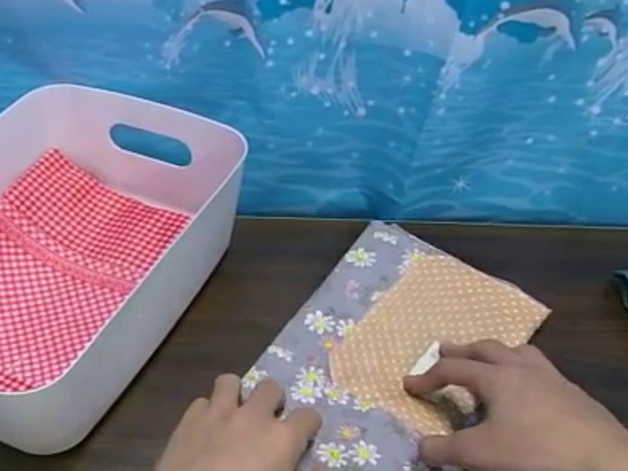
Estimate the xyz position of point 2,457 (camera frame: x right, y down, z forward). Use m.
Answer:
(-0.216, 0.172, 0.498)

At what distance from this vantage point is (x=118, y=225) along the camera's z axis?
2.165 feet

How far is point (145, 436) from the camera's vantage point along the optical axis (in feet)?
1.675

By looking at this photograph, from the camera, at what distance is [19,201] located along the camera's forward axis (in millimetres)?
623

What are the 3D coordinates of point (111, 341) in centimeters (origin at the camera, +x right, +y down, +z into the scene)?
(-12.8, 7.4, 46.8)

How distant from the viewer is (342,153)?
69.3 cm

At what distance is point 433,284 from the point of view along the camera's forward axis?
0.624m

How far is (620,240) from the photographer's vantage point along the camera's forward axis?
0.731 meters

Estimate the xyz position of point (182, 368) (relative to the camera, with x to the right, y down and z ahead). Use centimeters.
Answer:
(-9.7, 10.9, 55.6)

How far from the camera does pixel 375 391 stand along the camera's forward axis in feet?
1.826

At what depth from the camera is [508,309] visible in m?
0.619

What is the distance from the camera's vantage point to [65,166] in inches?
25.97
